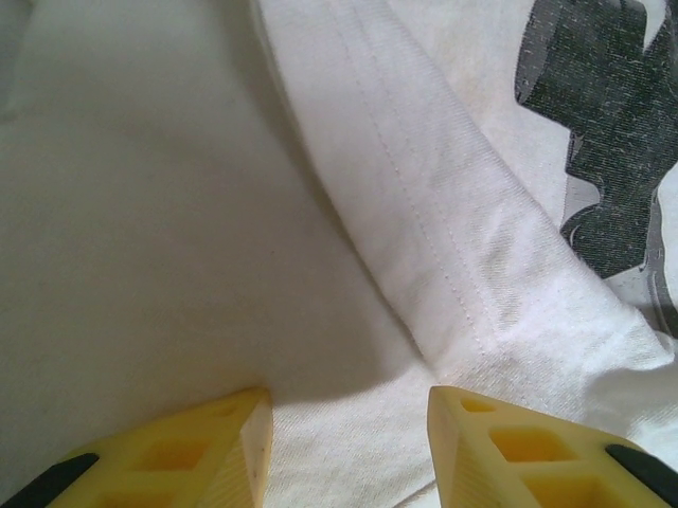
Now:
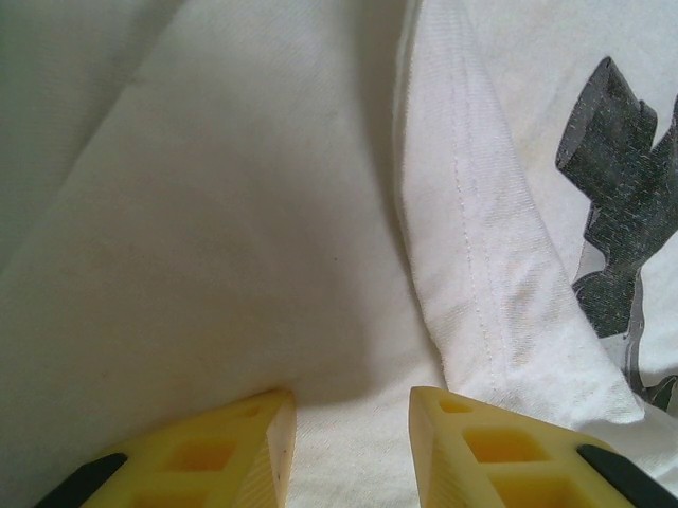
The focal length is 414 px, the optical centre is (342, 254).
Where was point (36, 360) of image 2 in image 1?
out of view
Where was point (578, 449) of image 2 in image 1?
on the gripper
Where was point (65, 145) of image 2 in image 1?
out of view
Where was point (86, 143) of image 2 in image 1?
out of view
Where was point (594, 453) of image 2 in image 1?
on the gripper
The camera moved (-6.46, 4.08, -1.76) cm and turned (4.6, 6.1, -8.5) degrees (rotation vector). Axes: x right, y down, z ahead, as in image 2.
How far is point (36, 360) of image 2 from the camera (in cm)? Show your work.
In image 1: out of view, so can't triangulate
Depth by eye ≈ 7.0 cm
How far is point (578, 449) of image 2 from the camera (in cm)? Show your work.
In image 1: it moves with the camera, so can't triangulate
Depth by eye ≈ 6.2 cm
